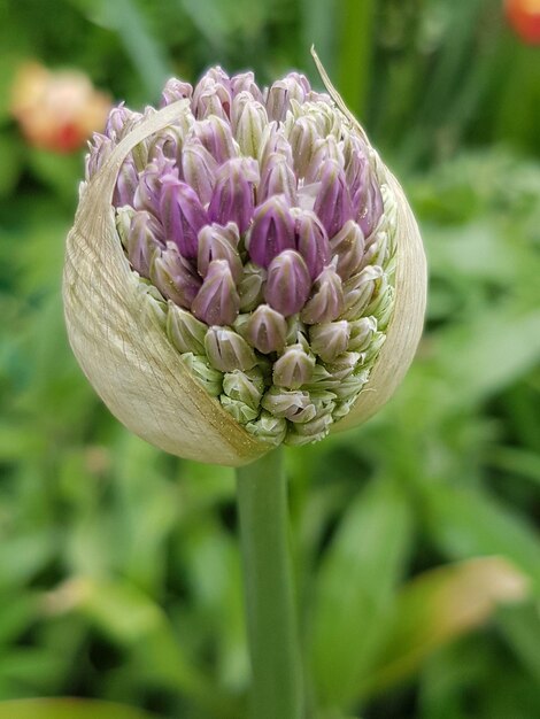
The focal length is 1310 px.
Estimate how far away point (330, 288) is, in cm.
14.0
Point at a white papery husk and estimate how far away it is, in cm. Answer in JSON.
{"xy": [146, 345], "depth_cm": 14.2}
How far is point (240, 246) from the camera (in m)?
0.142
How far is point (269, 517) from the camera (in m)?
0.158
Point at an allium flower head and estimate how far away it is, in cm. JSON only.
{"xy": [240, 268], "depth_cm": 14.0}
